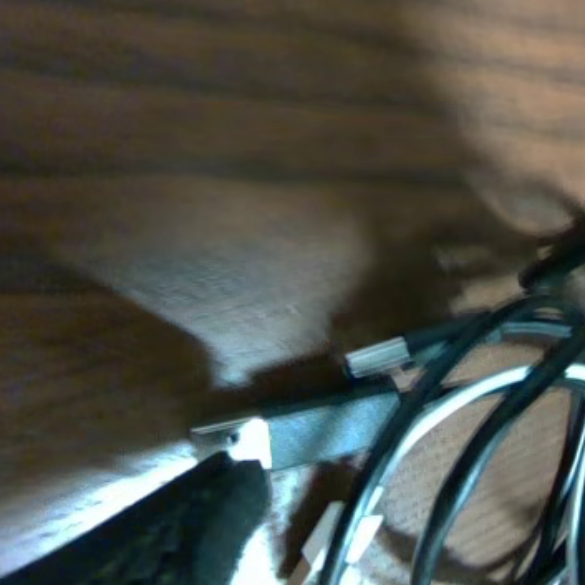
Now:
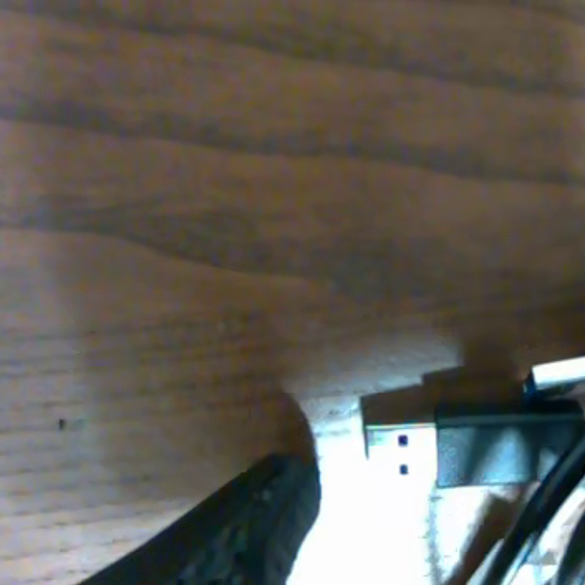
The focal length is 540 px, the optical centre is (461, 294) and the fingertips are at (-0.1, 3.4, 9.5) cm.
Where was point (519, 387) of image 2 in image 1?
[339, 369]
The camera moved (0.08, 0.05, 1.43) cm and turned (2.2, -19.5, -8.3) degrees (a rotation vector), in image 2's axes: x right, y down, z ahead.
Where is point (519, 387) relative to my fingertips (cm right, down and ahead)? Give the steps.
Match in image 1: (339, 369)
Lens distortion: small
Without the rotation = (339, 369) rotated by (-2.2, 19.5, 8.3) degrees = (513, 384)
Disparity in x = 513 - 519 = -6 px, too small to triangulate
Depth ≈ 10.5 cm
Right of the camera = (x - centre x) · depth / focal length = (519 - 461) · 10.5 / 540 = 1.1 cm
Down from the camera = (y - centre y) · depth / focal length = (387 - 294) · 10.5 / 540 = 1.8 cm
From the fingertips = (right, down, depth) - fingertips = (1.1, 1.8, 10.5) - (-0.1, 3.4, 9.5) = (1.2, -1.6, 1.0) cm
Would the fingertips close on that exact spot? no
